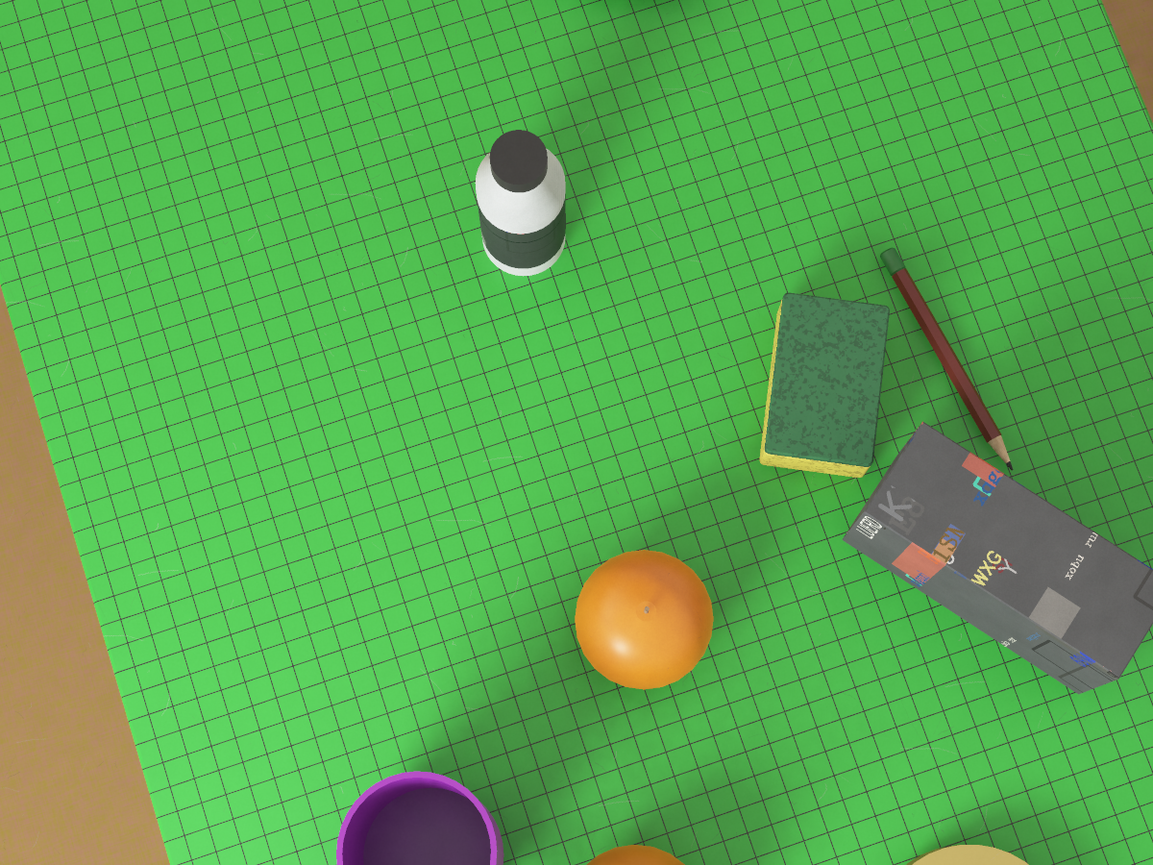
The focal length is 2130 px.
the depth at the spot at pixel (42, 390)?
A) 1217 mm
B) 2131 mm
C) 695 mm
A)
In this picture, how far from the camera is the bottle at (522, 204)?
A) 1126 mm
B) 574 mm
A)
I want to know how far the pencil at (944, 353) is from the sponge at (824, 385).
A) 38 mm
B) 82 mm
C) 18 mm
B)
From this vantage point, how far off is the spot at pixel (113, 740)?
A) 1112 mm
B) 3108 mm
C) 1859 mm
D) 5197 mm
C)
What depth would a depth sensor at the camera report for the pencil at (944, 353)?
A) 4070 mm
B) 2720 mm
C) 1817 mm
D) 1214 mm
D)
